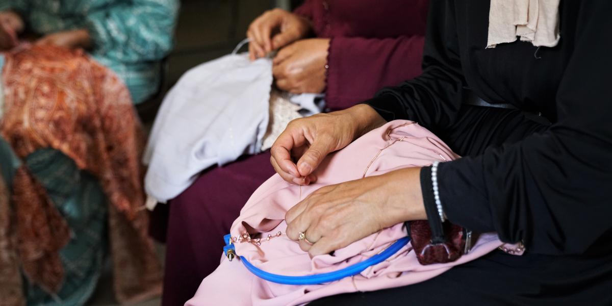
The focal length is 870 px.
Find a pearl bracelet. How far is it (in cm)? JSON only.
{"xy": [436, 190], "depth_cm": 88.1}
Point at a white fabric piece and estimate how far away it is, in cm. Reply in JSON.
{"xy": [210, 122], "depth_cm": 127.5}
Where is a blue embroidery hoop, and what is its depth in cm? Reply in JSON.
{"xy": [319, 276], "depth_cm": 88.6}
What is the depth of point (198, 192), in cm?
122.5
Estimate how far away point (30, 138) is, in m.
1.500
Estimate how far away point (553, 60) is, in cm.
92.4
